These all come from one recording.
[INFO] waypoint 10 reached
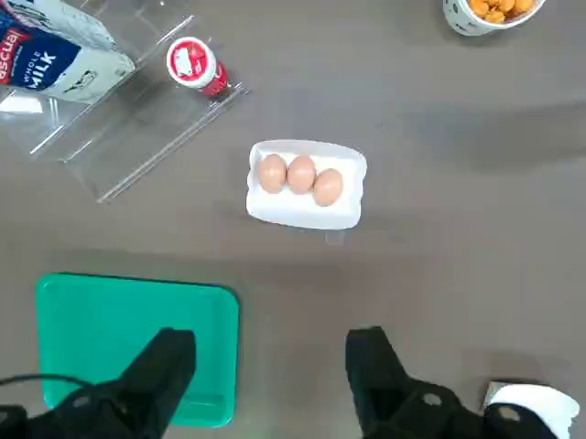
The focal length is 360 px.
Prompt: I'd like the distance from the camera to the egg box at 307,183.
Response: From where the picture was taken, the egg box at 307,183 is about 522 millimeters away.

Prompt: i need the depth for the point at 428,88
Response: The range from the camera to the point at 428,88 is 520 millimeters.

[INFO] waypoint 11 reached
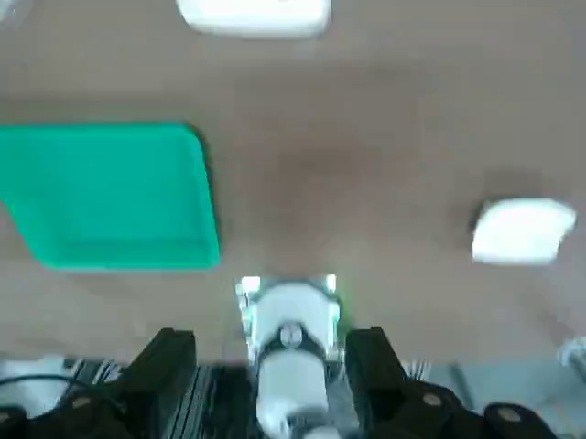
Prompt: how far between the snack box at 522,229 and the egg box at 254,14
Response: A straight line from the snack box at 522,229 to the egg box at 254,14 would be 509 millimeters long.

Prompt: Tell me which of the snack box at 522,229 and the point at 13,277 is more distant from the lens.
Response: Between the snack box at 522,229 and the point at 13,277, the one lying at greater depth is the point at 13,277.

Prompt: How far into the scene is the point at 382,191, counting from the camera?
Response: The camera sees the point at 382,191 at a depth of 571 millimeters.

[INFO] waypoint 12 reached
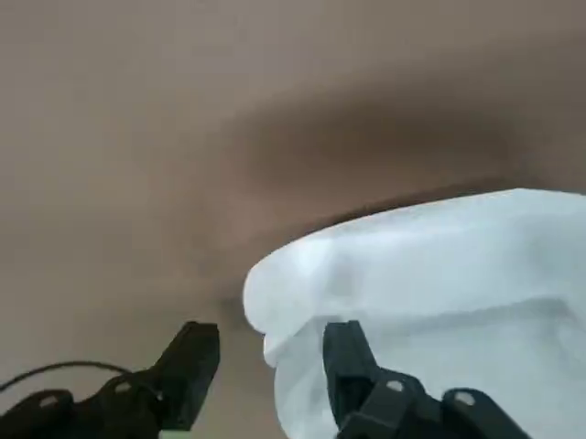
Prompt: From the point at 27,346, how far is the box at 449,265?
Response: Between the point at 27,346 and the box at 449,265, the distance is 244 millimeters.

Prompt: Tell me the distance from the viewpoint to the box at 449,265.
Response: The box at 449,265 has a depth from the camera of 156 millimeters.

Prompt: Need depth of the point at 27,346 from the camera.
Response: Relative to the camera, the point at 27,346 sits at a depth of 213 millimeters.

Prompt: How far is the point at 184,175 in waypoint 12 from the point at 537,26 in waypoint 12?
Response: The actual distance between the point at 184,175 in waypoint 12 and the point at 537,26 in waypoint 12 is close to 139 millimeters.

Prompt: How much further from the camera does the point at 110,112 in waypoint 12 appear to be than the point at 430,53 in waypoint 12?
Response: Seen from the camera, the point at 110,112 in waypoint 12 lies further off than the point at 430,53 in waypoint 12 by about 21 millimeters.

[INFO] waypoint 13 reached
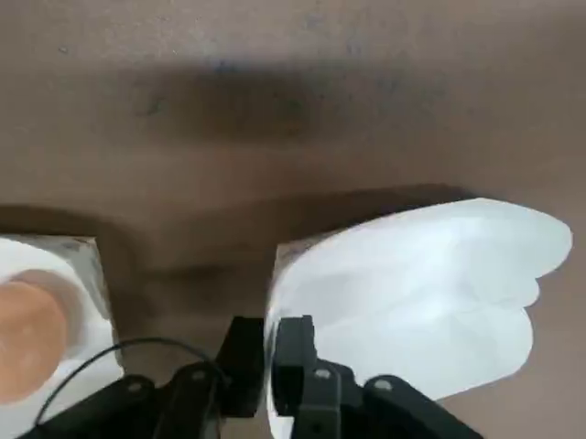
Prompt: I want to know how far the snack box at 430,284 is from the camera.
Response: The depth of the snack box at 430,284 is 198 millimeters.

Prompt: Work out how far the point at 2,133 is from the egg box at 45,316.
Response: The 3D distance between the point at 2,133 and the egg box at 45,316 comes to 80 millimeters.

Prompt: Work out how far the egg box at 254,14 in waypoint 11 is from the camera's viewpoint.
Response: The egg box at 254,14 in waypoint 11 sits 415 millimeters from the camera.

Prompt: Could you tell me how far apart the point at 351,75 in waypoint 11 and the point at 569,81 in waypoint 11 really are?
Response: In the real scene, the point at 351,75 in waypoint 11 and the point at 569,81 in waypoint 11 are separated by 294 millimeters, point to point.

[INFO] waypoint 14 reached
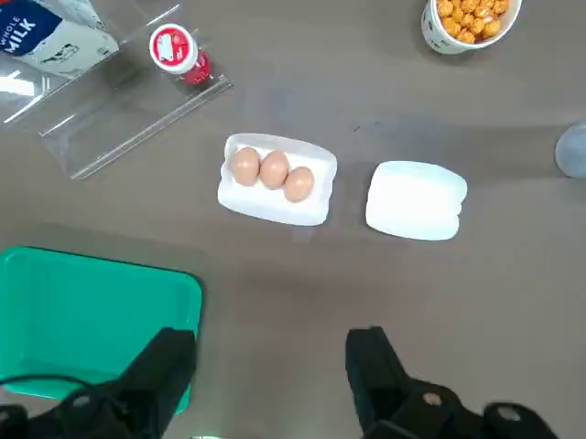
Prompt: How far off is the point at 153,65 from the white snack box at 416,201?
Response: Taking depth into account, the white snack box at 416,201 and the point at 153,65 are 454 millimeters apart.

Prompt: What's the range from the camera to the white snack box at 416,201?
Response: Looking through the camera, the white snack box at 416,201 is about 548 millimeters away.

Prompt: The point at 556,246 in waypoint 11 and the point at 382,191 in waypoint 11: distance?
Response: The point at 382,191 in waypoint 11 lies at a distance from the point at 556,246 in waypoint 11 of about 306 millimeters.

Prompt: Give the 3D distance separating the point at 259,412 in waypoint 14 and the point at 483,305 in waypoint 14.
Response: As the crow flies, the point at 259,412 in waypoint 14 to the point at 483,305 in waypoint 14 is 443 millimeters.

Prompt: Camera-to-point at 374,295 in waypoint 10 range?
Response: The image puts the point at 374,295 in waypoint 10 at a depth of 588 millimeters.

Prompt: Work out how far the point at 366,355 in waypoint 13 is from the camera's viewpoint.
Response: The point at 366,355 in waypoint 13 is at a depth of 202 millimeters.

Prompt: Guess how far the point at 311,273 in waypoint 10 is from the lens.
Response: Judging by eye, the point at 311,273 in waypoint 10 is 582 millimeters from the camera.

